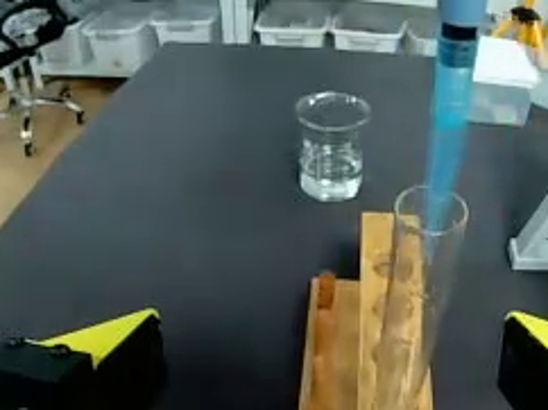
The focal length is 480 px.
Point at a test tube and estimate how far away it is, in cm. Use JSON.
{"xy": [440, 234], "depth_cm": 12.2}
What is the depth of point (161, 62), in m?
0.684
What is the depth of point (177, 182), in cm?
45.5
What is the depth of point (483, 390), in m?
0.282
